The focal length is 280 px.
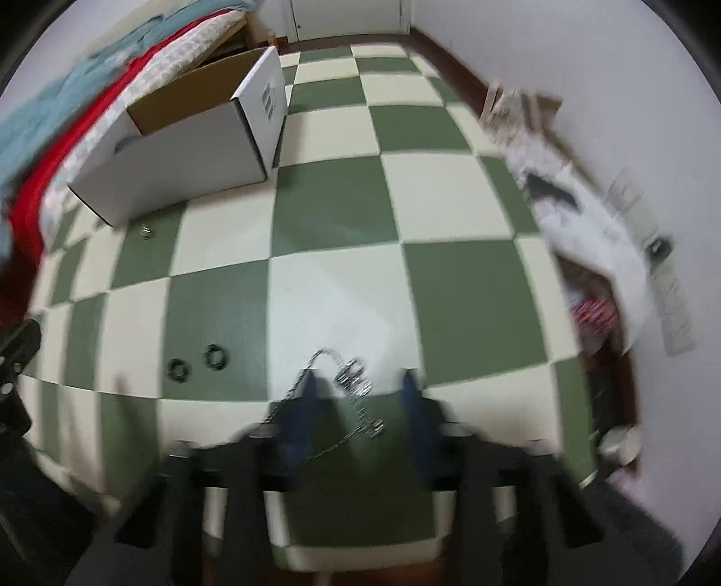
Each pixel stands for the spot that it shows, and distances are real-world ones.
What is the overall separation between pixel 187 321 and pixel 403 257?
13.0 cm

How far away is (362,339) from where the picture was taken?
0.134m

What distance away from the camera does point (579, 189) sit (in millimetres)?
468

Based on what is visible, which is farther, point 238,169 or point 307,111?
point 307,111

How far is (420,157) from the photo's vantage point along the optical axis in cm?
17.7

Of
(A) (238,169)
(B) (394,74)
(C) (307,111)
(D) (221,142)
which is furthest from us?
(B) (394,74)

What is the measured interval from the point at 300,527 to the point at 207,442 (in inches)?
2.55

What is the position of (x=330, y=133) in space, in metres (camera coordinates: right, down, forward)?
(-0.023, -0.138, 0.191)

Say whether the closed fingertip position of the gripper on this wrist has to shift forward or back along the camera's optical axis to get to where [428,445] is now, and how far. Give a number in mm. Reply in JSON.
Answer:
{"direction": "back", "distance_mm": 63}

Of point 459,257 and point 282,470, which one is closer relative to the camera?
point 282,470

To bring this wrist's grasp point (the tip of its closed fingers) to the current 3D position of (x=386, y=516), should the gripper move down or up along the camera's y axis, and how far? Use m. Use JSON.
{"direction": "down", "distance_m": 0.063}

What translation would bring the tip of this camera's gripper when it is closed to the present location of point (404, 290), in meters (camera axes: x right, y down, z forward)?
(0.022, -0.045, 0.013)

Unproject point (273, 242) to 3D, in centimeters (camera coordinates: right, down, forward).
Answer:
(-5.0, -3.8, 15.6)

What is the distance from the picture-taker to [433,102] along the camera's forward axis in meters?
0.207

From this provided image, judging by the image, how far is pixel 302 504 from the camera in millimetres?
107

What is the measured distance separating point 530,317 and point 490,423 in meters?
0.062

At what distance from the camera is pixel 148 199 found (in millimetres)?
162

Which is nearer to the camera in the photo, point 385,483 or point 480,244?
point 385,483

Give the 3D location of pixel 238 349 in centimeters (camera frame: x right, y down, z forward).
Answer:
(-6.3, 2.2, 13.5)

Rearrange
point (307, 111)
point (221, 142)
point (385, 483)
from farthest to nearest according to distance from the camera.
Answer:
point (307, 111) > point (221, 142) > point (385, 483)

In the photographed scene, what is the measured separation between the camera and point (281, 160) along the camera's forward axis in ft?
0.596

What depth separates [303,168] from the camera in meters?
0.177

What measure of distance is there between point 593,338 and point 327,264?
588 millimetres

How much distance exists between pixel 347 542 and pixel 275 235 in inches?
6.83

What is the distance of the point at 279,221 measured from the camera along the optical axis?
0.529ft

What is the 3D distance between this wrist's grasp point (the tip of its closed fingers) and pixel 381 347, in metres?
0.020

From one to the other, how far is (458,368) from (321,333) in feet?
0.228
